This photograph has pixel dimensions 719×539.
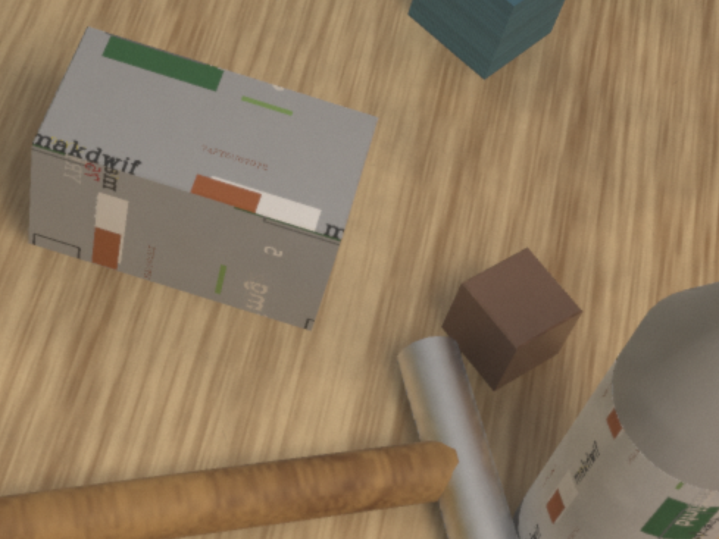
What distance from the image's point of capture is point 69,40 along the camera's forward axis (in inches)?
29.08

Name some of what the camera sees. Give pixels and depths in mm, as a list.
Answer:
- cube (510, 317): 653 mm
- box (196, 176): 619 mm
- hammer (244, 498): 598 mm

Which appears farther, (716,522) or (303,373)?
(303,373)

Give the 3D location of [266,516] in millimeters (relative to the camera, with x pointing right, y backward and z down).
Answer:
(-36, -602, 96)

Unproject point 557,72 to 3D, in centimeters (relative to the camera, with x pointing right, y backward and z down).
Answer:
(10.0, -79.0, -10.0)

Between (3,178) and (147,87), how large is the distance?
9.2 cm

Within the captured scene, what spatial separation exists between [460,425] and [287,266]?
9.6 cm

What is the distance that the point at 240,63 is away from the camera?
75.1cm

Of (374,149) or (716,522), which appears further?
(374,149)

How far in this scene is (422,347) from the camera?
2.138ft

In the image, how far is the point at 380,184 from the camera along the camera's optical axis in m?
0.727

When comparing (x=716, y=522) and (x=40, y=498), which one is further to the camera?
(x=40, y=498)

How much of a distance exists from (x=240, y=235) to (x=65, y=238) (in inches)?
3.26

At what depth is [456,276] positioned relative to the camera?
70.6cm

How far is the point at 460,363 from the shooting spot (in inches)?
25.75

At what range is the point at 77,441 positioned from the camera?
62.4cm

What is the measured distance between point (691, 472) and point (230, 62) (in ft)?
1.110

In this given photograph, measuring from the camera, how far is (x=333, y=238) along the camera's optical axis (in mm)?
617
